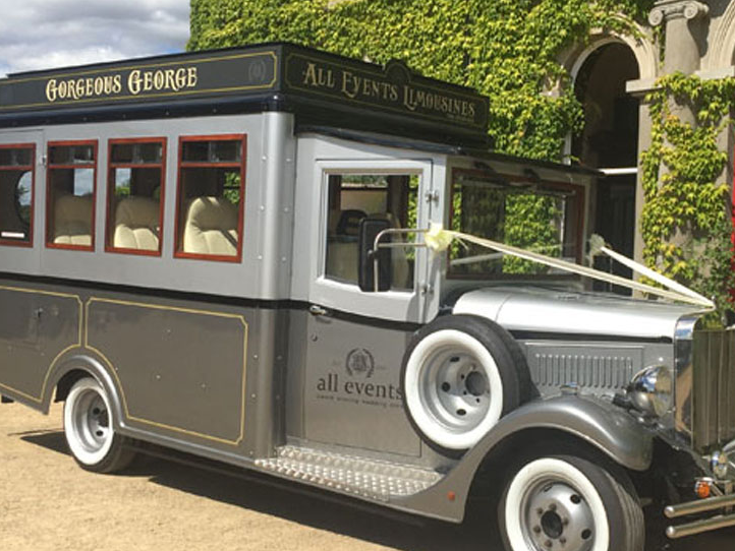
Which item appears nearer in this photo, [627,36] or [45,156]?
[45,156]

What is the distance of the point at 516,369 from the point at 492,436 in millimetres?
402

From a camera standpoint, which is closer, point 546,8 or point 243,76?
point 243,76

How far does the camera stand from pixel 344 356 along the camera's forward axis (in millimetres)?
5746

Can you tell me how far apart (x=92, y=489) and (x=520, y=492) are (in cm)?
334

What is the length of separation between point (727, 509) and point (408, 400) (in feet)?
5.77

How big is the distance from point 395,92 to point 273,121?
4.14 feet

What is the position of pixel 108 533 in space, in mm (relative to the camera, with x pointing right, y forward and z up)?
(-1526, 5699, -1522)

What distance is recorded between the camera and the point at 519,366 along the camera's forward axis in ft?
16.3

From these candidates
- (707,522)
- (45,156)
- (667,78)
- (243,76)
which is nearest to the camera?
(707,522)

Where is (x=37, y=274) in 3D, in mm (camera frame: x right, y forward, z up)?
(-2565, 7547, 3)

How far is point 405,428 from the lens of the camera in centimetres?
550

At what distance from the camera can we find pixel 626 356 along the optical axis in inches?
193

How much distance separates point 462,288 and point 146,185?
2.50 m

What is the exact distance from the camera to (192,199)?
6483mm

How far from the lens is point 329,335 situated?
582 centimetres

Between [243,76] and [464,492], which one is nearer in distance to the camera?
[464,492]

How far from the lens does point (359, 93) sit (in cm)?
650

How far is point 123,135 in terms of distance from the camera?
6.84 metres

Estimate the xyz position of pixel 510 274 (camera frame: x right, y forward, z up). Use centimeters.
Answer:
(88, 590, 0)

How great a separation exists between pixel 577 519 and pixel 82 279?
4.19 m

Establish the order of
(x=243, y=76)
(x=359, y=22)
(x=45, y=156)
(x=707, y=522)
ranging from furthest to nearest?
(x=359, y=22), (x=45, y=156), (x=243, y=76), (x=707, y=522)

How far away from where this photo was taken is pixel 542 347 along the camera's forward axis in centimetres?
514
